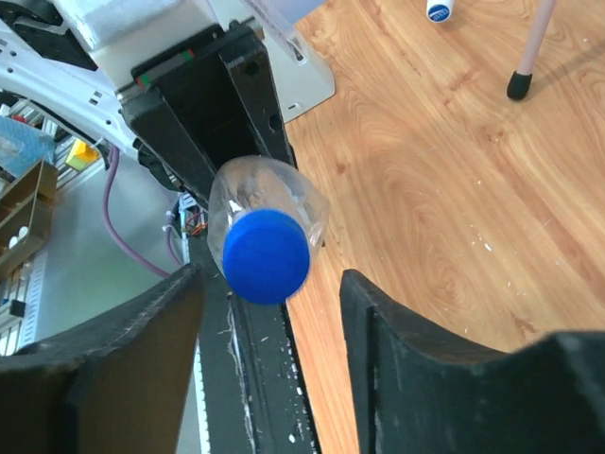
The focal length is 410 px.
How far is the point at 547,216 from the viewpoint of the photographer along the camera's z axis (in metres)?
0.361

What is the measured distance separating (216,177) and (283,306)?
0.915 ft

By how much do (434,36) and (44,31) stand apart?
44.4 cm

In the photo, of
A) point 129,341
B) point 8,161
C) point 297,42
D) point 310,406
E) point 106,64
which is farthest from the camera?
point 8,161

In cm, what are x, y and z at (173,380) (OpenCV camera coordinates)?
(-3.6, 4.2, 11.1)

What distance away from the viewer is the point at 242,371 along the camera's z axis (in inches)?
17.37

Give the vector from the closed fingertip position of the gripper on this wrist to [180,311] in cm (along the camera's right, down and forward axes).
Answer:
(-2.4, 0.8, -3.2)

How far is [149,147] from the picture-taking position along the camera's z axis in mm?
194

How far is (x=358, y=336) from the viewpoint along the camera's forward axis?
10.7 centimetres

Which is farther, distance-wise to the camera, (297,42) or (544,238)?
(297,42)

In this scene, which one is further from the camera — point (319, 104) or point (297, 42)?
point (319, 104)

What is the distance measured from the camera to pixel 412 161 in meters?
0.455

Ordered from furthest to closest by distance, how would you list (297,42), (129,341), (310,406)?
(297,42) > (310,406) > (129,341)

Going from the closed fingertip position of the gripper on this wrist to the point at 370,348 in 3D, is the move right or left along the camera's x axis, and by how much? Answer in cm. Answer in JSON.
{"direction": "right", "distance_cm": 2.7}

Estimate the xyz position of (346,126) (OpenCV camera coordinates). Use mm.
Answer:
(57, -131, 529)

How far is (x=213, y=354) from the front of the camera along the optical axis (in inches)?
18.51

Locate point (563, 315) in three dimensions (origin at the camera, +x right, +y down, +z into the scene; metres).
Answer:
(0.205, 0.069, 0.324)

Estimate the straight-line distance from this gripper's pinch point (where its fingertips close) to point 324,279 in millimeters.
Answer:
301

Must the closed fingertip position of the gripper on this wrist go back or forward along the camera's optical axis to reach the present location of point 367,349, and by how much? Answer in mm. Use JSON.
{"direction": "back", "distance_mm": 54}

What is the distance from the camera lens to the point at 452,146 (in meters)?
0.439

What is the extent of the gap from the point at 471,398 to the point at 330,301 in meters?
0.386

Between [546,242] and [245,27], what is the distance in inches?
12.03

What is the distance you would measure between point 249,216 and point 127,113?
9.2cm

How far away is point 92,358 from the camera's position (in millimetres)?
67

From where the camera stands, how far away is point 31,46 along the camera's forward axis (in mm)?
285

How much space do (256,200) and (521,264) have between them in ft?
0.926

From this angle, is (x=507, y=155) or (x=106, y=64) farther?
(x=507, y=155)
